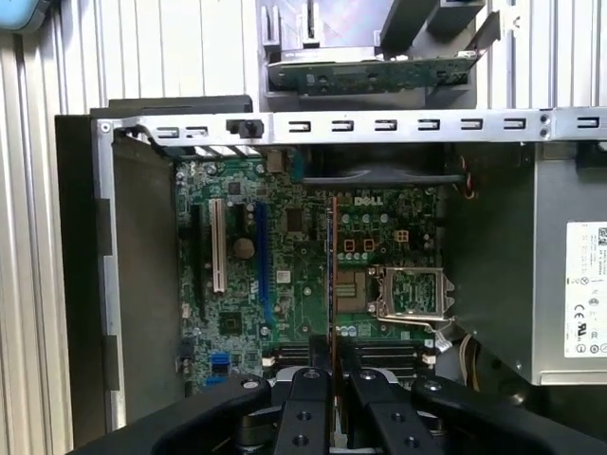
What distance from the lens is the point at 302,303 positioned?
1.180 ft

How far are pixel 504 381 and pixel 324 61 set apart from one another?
345 mm

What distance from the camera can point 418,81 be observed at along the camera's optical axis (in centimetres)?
31.5

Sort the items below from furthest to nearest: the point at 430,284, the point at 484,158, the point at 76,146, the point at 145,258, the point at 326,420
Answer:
the point at 430,284
the point at 145,258
the point at 484,158
the point at 76,146
the point at 326,420

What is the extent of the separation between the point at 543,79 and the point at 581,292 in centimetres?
23.8

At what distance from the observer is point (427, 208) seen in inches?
13.78

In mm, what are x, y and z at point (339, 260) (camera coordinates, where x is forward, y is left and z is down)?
(355, -33, 27)

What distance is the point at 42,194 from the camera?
14.57 inches

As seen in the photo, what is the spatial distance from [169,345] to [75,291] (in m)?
0.151

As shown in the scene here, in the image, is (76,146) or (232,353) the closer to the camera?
(76,146)

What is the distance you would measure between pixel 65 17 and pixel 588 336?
497 millimetres

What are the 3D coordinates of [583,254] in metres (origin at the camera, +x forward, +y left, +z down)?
(0.209, -0.158, 0.013)

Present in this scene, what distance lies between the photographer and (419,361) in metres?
0.352

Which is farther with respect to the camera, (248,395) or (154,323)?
(154,323)

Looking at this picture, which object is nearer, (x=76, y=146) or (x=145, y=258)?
(x=76, y=146)

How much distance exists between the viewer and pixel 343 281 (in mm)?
354

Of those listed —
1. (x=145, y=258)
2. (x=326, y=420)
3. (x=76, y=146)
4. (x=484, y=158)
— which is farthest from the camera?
(x=145, y=258)

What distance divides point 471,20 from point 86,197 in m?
0.342

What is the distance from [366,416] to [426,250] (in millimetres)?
276

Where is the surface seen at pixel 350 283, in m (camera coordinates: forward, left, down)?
(0.356, -0.044, 0.050)

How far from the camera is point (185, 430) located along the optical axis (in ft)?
0.290

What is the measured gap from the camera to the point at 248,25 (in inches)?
13.93

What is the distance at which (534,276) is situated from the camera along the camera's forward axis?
0.693 feet
